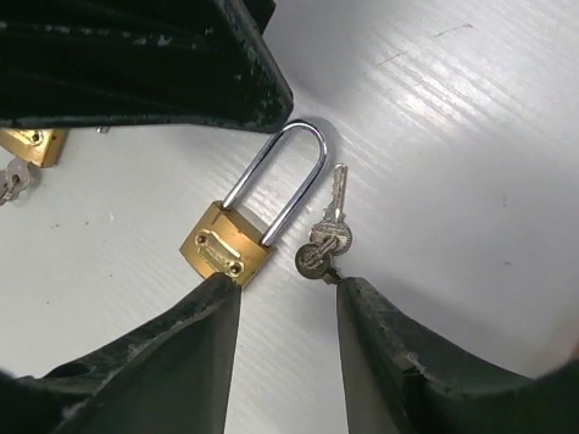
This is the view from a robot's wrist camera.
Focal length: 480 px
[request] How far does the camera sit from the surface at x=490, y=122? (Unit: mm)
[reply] I'd estimate 159 millimeters.
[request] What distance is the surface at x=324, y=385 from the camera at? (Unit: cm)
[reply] It's about 19.0 centimeters away.
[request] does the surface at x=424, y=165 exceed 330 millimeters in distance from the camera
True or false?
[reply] False
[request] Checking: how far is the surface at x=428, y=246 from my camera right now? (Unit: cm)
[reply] 17.1 centimeters.
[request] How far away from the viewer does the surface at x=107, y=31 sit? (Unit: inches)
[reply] Approximately 4.1 inches.
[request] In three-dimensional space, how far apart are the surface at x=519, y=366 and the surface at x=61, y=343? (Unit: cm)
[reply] Close to 20.2 centimeters.
